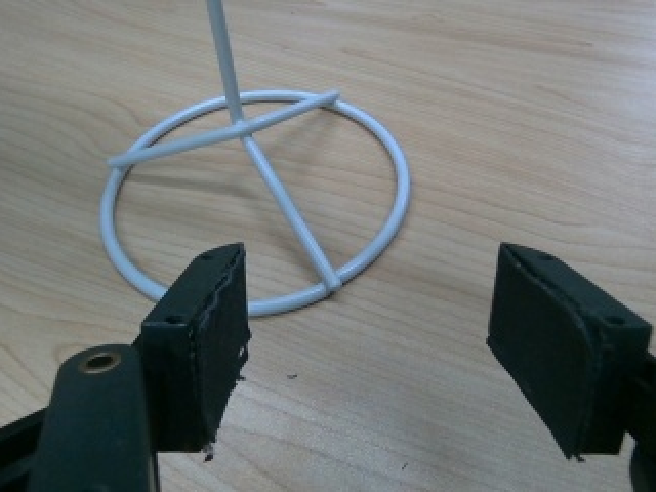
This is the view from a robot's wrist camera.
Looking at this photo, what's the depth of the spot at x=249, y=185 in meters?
The spot at x=249, y=185 appears at a camera distance of 0.202 meters.
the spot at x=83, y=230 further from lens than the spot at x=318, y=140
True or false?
false
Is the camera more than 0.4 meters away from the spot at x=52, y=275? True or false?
false
